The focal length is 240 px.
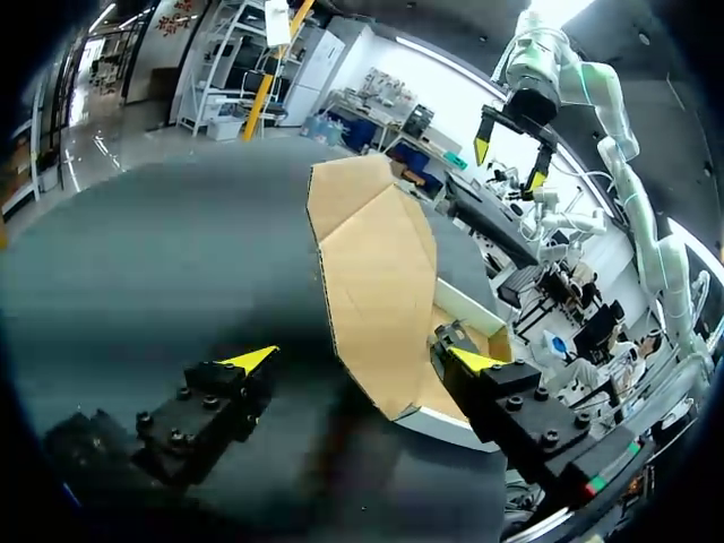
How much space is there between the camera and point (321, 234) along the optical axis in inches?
4.70

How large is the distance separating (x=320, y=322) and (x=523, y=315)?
2.347m

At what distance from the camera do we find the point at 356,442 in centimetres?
15.0

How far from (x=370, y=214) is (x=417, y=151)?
14.874ft

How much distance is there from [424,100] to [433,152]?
1.202 metres

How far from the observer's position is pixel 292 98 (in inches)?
123.77

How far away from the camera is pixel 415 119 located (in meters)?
3.733

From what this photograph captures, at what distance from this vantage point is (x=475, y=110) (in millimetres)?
3574

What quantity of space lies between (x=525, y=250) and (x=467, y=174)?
3610 mm

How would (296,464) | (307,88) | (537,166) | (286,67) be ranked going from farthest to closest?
(307,88) → (286,67) → (537,166) → (296,464)

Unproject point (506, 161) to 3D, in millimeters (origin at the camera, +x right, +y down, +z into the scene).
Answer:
(2821, -2073, 3808)

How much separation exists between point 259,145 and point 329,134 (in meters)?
3.484

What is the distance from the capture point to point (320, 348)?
204 millimetres

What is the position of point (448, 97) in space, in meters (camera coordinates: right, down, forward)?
(1.653, -3.284, 3.620)

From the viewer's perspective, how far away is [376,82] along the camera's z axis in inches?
151.44

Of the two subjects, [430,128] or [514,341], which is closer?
[514,341]

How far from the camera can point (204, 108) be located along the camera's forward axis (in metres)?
1.856

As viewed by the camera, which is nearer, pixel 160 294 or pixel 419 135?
pixel 160 294

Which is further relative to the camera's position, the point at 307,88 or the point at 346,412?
the point at 307,88

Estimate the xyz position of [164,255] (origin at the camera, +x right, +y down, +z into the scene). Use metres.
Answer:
(-0.204, -0.011, 0.182)

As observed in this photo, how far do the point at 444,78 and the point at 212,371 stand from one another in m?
5.270

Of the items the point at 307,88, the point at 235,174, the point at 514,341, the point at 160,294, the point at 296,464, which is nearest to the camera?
the point at 296,464

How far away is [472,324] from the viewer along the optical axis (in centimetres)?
32.6
